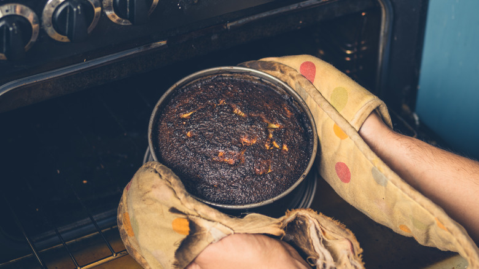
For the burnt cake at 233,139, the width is 8.5 in.
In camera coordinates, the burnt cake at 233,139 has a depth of 27.1 in.
